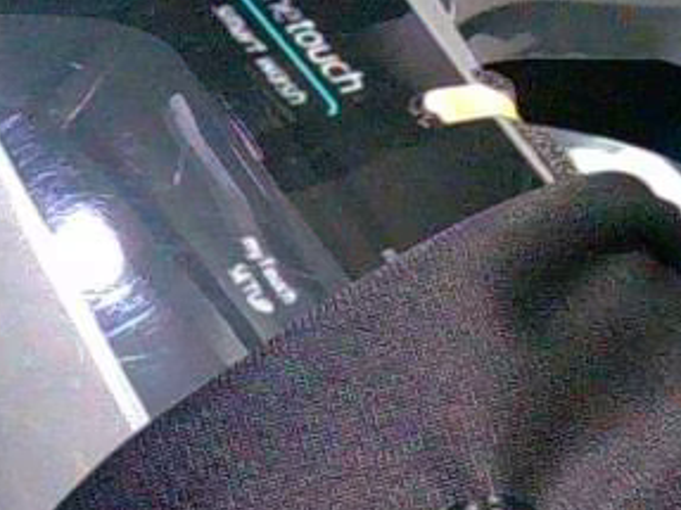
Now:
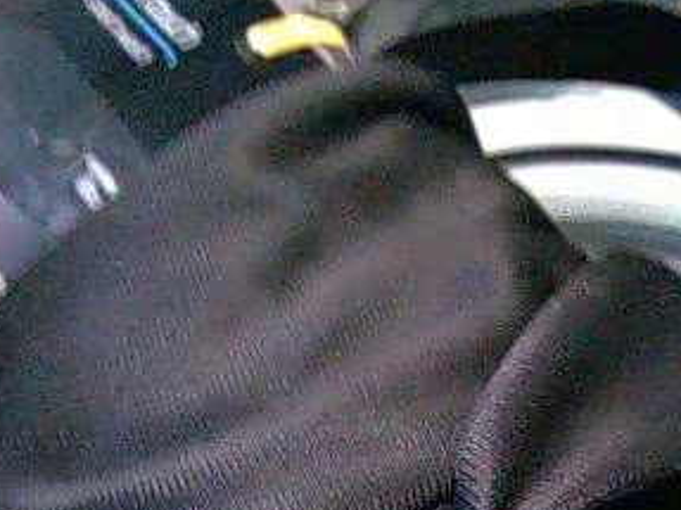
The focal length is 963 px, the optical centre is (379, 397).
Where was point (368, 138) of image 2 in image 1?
[609, 285]
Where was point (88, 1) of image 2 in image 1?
[220, 11]
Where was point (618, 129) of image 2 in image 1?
hidden
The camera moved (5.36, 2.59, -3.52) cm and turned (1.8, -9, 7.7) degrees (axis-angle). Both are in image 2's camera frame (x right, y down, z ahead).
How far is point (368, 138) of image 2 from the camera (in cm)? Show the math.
In image 1: (609, 285)
Lens distortion: small
Corrected for the turn = (609, 285) rotated by (-1.8, 9, -7.7) degrees = (759, 269)
Shift in x = 759 − 368 = 391 px
Pixels from centre = 759 − 379 = 380 px
Depth = (focal length × move right − pixels from centre × move ahead) / shift = (963 × 5.36 − 380 × (-3.52)) / 391 = (5161.68 − (-1337.6)) / 391 = 6499.28 / 391 = 16.6 cm
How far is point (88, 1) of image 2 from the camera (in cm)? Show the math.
In image 1: (220, 11)
Lens distortion: small
Corrected for the turn = (220, 11) rotated by (-1.8, 9, -7.7) degrees = (327, 66)
Shift in x = 327 − 88 = 239 px
Pixels from centre = 327 − 379 = -52 px
Depth = (focal length × move right − pixels from centre × move ahead) / shift = (963 × 5.36 − (-52) × (-3.52)) / 239 = (5161.68 − 183.04) / 239 = 4978.64 / 239 = 20.8 cm
